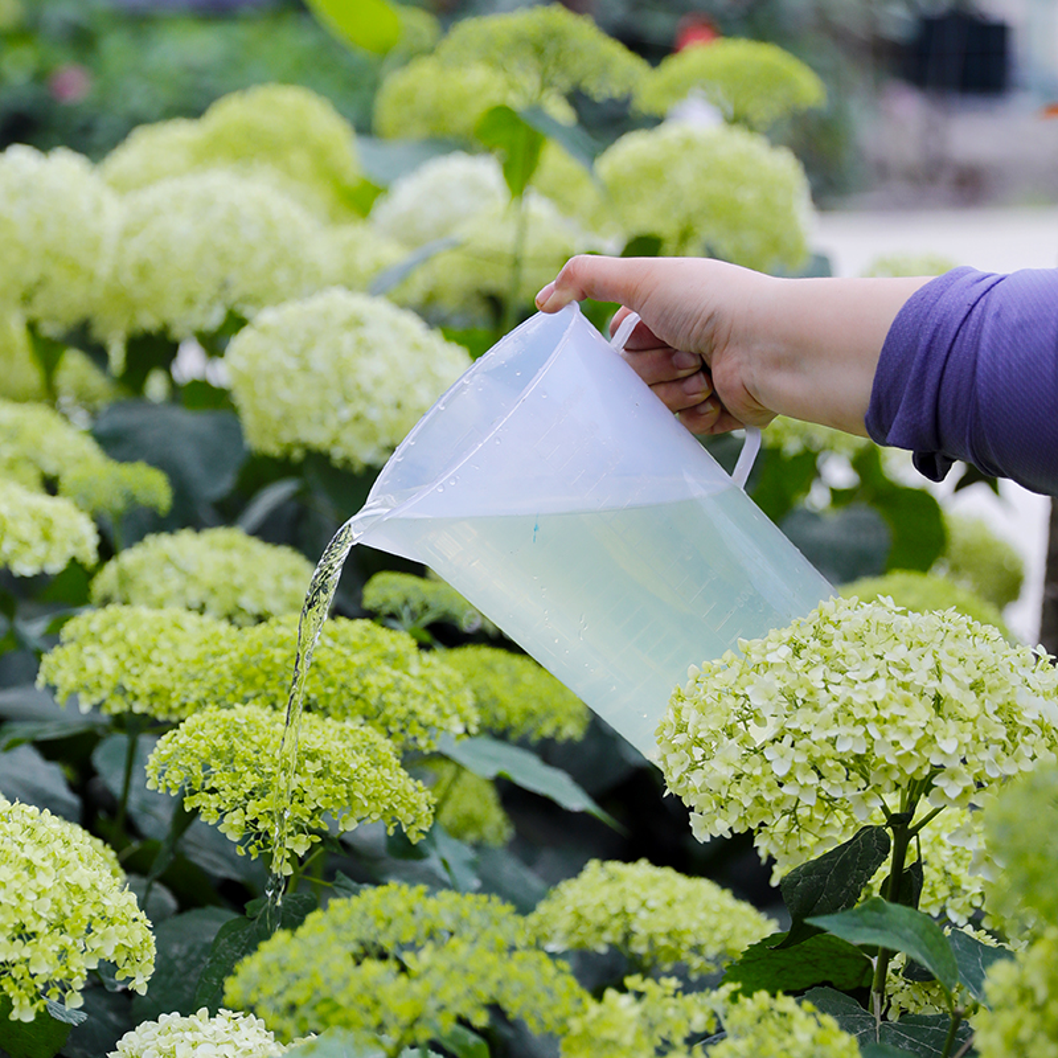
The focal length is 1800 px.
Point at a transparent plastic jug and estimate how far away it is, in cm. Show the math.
Location: (589, 523)
Endpoints: (438, 404), (751, 638)
Span in the image = √((751 − 438)² + (638 − 404)²) = 391 px
Physical span ≈ 18.6 cm
Distance = focal length × physical span / span in the image = 1800 × 18.6 / 391 = 85.6 cm
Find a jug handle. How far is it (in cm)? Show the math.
Location: (750, 430)
Endpoints: (620, 322), (753, 463)
Span in the image = √((753 − 620)² + (463 − 322)²) = 194 px
Physical span ≈ 9.5 cm
Distance = focal length × physical span / span in the image = 1800 × 9.5 / 194 = 88.1 cm
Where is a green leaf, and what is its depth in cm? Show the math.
Location: (521, 773)
Endpoints: (442, 737), (619, 824)
Span in the image = √((619 − 442)² + (824 − 737)²) = 197 px
Physical span ≈ 11.2 cm
Distance = focal length × physical span / span in the image = 1800 × 11.2 / 197 = 102.3 cm
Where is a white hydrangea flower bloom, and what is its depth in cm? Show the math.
Location: (339, 376)
Endpoints: (233, 386), (468, 363)
Span in the image = √((468 − 233)² + (386 − 363)²) = 236 px
Physical span ≈ 15.1 cm
Distance = focal length × physical span / span in the image = 1800 × 15.1 / 236 = 115.2 cm
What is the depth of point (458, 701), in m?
0.914
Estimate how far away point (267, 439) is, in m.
1.170
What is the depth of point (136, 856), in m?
1.000
